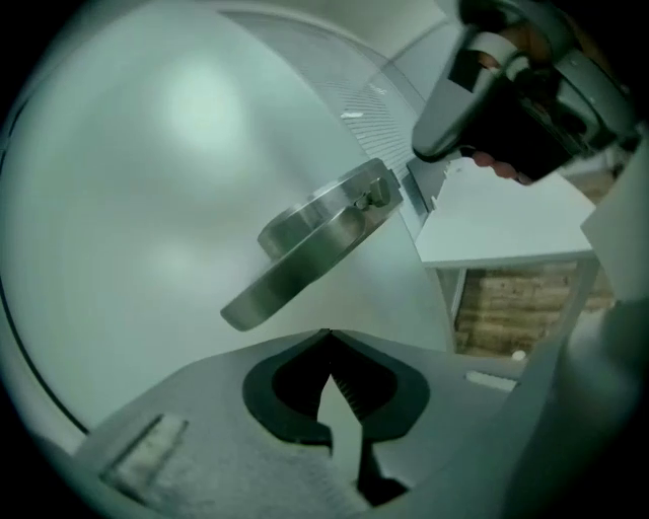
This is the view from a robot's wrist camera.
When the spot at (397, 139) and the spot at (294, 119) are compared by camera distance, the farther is the spot at (397, 139).
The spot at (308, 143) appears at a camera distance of 31.4 centimeters.
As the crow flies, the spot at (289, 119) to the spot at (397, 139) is 54.7 centimeters.
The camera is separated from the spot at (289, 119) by 29.2 centimeters.
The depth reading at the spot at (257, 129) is 26.2 centimeters.
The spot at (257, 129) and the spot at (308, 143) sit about 12.3 centimeters from each other.
